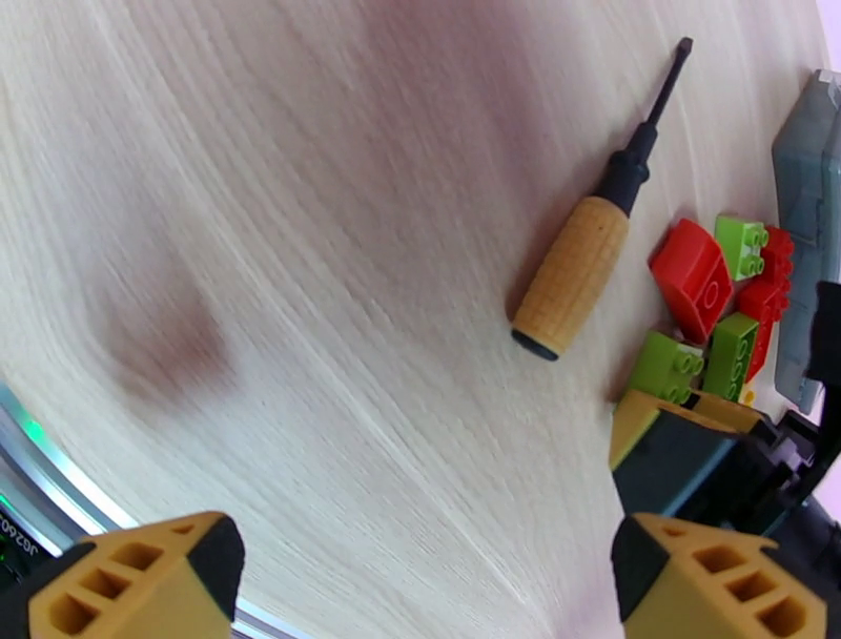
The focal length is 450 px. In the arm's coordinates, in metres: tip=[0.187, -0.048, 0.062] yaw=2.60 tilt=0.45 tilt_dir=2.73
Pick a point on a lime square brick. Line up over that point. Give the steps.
Lime square brick: pixel (734, 335)
Where the gripper would land: (350, 413)
Gap right in the picture ≈ 0.217 m
Gap up in the picture ≈ -0.005 m, after correcting for the viewing angle (in raw pixels, the point is above the landing spot)
Picture right, in the arm's axes = (cos(yaw), sin(yaw)) = (cos(2.60), sin(2.60)) = (-0.857, 0.516)
Picture up, in the arm's axes = (-sin(yaw), cos(yaw)) = (-0.516, -0.857)
Move = gap right · picture right + gap up · picture up = 0.217 · (-0.857, 0.516) + (-0.005) · (-0.516, -0.857) = (-0.183, 0.116) m
New position = tip + move = (0.187, -0.048) + (-0.183, 0.116) = (0.004, 0.068) m
Length of the move = √((-0.183)² + 0.116²) = 0.217 m
Already lined up (within 0.02 m)? 0.217 ≥ 0.02, so no
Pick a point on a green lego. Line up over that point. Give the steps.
Green lego: pixel (667, 367)
Where the gripper would land: (350, 413)
Gap right in the picture ≈ 0.141 m
Gap up in the picture ≈ -0.008 m, after correcting for the viewing angle (in raw pixels, the point is above the landing spot)
Picture right, in the arm's axes = (cos(yaw), sin(yaw)) = (cos(2.60), sin(2.60)) = (-0.857, 0.516)
Picture up, in the arm's axes = (-sin(yaw), cos(yaw)) = (-0.516, -0.857)
Move = gap right · picture right + gap up · picture up = 0.141 · (-0.857, 0.516) + (-0.008) · (-0.516, -0.857) = (-0.117, 0.080) m
New position = tip + move = (0.187, -0.048) + (-0.117, 0.080) = (0.070, 0.032) m
Length of the move = √((-0.117)² + 0.080²) = 0.142 m
Already lined up (within 0.02 m)? 0.142 ≥ 0.02, so no
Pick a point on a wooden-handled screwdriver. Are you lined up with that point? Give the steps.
Wooden-handled screwdriver: pixel (565, 291)
Where the gripper would land: (350, 413)
Gap right in the picture ≈ 0.064 m
Gap up in the picture ≈ 0.039 m
Picture right, in the arm's axes = (cos(yaw), sin(yaw)) = (cos(2.60), sin(2.60)) = (-0.857, 0.516)
Picture up, in the arm's axes = (-sin(yaw), cos(yaw)) = (-0.516, -0.857)
Move = gap right · picture right + gap up · picture up = 0.064 · (-0.857, 0.516) + 0.039 · (-0.516, -0.857) = (-0.075, 0.000) m
New position = tip + move = (0.187, -0.048) + (-0.075, 0.000) = (0.112, -0.048) m
Length of the move = √((-0.075)² + 0.000²) = 0.075 m
Lined up (within 0.02 m)? 0.075 ≥ 0.02, so no
